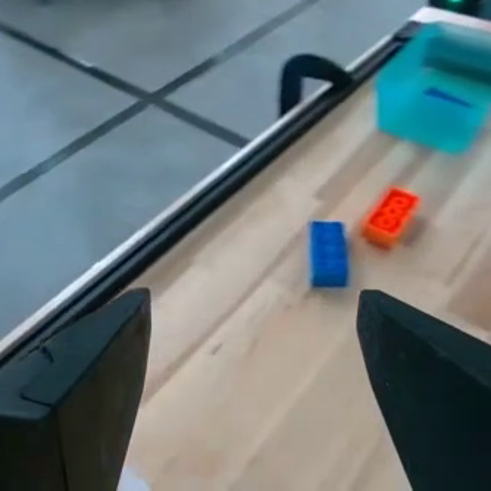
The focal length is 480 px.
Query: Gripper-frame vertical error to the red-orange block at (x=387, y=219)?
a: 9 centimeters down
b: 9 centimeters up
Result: a
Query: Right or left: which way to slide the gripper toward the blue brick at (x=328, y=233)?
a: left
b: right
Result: b
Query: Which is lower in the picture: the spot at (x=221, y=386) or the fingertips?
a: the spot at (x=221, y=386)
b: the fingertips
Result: a
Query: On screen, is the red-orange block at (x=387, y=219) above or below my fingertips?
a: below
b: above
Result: b
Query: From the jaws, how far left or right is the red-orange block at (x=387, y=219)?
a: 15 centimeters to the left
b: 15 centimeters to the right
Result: b
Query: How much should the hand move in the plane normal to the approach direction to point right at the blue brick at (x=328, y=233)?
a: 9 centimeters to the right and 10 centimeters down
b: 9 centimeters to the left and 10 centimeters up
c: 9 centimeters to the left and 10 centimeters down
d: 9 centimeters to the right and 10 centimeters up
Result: a
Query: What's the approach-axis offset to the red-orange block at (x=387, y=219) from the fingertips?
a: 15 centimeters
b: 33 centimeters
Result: b
